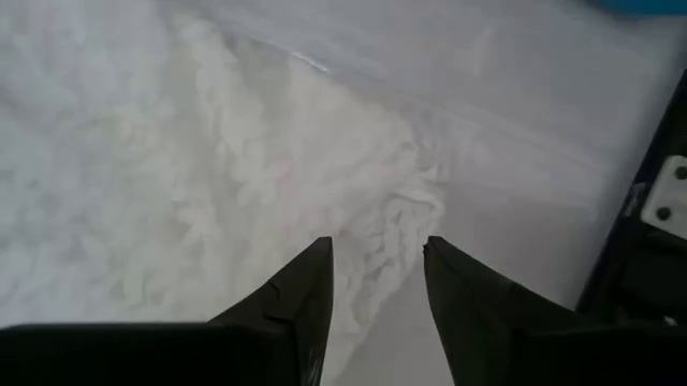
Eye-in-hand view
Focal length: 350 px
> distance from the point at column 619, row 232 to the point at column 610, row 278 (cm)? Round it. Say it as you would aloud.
three centimetres
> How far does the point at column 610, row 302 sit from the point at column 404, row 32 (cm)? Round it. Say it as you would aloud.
twenty-three centimetres
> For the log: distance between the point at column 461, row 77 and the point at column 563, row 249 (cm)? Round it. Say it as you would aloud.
fifteen centimetres
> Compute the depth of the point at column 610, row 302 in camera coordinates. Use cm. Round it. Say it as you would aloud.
twenty-four centimetres
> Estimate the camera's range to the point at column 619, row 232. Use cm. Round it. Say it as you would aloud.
twenty-five centimetres
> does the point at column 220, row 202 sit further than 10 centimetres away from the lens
yes
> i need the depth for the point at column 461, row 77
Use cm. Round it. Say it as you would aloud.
twenty-four centimetres
